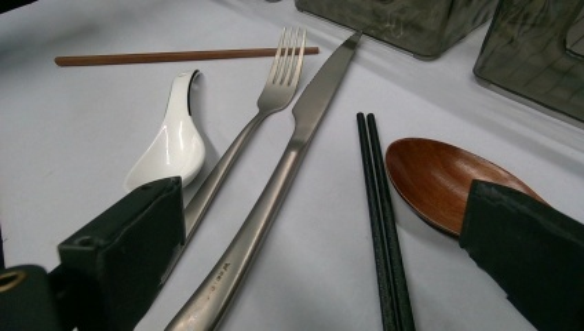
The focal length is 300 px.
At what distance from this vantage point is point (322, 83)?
19.6 centimetres

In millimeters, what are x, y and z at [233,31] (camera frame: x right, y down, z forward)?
(-53, -124, 273)

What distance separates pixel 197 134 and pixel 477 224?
0.145 m

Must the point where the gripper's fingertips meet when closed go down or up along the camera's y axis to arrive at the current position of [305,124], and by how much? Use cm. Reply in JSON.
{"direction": "up", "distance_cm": 3.3}

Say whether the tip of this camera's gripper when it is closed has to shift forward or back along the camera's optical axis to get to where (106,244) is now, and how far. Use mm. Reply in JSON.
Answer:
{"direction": "back", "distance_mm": 60}

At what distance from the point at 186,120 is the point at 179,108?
0.015 m

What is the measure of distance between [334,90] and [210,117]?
0.274 ft

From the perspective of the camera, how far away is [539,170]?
13.8 cm

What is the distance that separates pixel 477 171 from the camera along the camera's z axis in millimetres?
131

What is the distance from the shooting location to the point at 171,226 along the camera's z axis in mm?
73

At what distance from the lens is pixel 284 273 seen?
12.8 cm

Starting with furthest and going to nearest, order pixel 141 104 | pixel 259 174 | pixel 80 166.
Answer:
pixel 141 104 → pixel 80 166 → pixel 259 174

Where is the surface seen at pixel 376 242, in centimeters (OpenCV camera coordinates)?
(3.7, 3.2, 12.8)

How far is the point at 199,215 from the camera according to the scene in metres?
0.150

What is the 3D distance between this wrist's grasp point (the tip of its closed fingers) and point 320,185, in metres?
0.041

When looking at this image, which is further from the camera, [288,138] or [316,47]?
[316,47]

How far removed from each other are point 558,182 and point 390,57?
0.407ft

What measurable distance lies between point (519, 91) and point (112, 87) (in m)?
0.287

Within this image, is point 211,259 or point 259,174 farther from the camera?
point 259,174

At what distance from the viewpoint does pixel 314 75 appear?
210 mm

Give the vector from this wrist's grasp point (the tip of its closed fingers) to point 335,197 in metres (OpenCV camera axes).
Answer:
(0.013, 0.007, 0.034)

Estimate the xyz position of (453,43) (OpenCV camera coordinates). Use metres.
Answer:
(0.111, -0.084, 0.203)

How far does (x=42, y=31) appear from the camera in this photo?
1.141ft

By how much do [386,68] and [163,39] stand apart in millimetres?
213

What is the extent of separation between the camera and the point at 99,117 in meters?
0.222

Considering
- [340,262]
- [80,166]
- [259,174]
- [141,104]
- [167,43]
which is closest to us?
[340,262]
